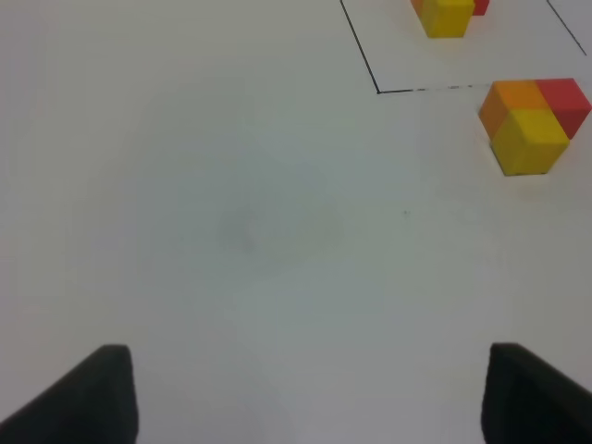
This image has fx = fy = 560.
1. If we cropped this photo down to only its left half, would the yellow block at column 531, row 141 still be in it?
no
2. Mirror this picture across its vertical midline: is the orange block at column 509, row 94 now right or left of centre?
left
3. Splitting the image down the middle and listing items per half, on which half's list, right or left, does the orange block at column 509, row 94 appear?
right
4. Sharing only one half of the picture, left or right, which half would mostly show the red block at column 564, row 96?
right
